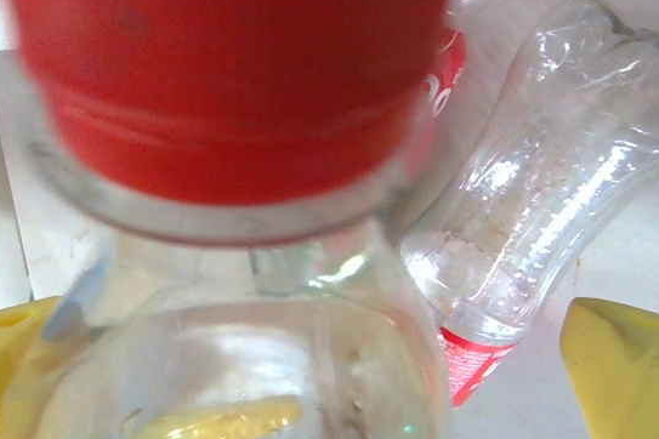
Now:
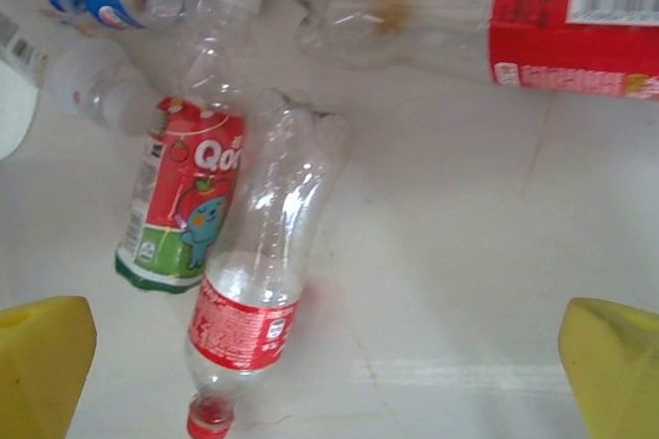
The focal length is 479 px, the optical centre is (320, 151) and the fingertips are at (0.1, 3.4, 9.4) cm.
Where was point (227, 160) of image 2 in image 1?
[440, 104]
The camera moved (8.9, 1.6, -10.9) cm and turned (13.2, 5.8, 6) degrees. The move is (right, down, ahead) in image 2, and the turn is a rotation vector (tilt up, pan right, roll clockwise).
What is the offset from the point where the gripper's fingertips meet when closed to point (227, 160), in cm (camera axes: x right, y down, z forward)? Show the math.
Match in image 1: (440, 104)
Lens distortion: small
Without the rotation = (440, 104) rotated by (-13.2, -5.8, -6) degrees = (390, 205)
Parallax in x = 390 − 227 = 163 px
Pixels from centre = 390 − 320 = 70 px
Depth = (focal length × move right − pixels from centre × move ahead) ÷ parallax = (479 × 8.9 − 70 × (-10.9)) ÷ 163 = (4263.1 − (-763)) ÷ 163 = 5026.1 ÷ 163 = 30.8 cm
Right of the camera = (x − centre x) × depth ÷ focal length = (227 − 320) × 30.8 ÷ 479 = -6.0 cm
Down from the camera = (y − centre y) × depth ÷ focal length = (160 − 151) × 30.8 ÷ 479 = 0.6 cm
Offset = (right, down, depth) − fingertips = (-6.0, 0.6, 30.8) − (0.1, 3.4, 9.4) = (-6.1, -2.8, 21.4) cm
Between the fingers? no
